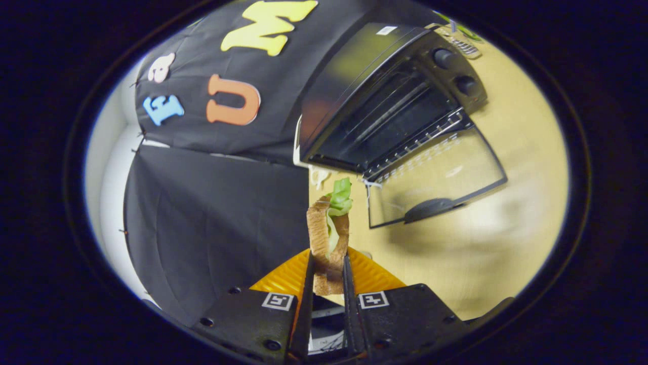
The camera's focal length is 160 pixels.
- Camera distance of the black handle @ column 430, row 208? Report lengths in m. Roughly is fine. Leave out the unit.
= 0.26
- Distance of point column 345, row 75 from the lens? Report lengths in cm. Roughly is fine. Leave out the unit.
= 20
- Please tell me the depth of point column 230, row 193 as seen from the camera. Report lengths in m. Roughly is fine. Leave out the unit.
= 0.79
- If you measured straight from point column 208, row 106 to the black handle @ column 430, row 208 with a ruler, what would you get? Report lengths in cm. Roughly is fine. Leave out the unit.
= 96
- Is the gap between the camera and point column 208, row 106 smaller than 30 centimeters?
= No.
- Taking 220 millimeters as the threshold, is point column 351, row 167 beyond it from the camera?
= Yes.
